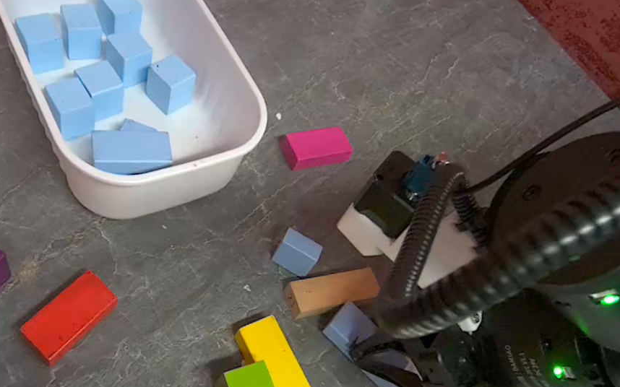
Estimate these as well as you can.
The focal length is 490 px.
Quick sanity check: point 30,158 more than 20 cm out from the camera?
A) No
B) Yes
B
Quick one: depth of point 575,317?
A) 20.1 cm
B) 9.2 cm
A
Point 513,116 nearer to the lens than point 295,89?
A) Yes
B) No
B
Depth estimate for point 302,117, please.
A) 26.6 cm
B) 50.4 cm
C) 95.8 cm
B
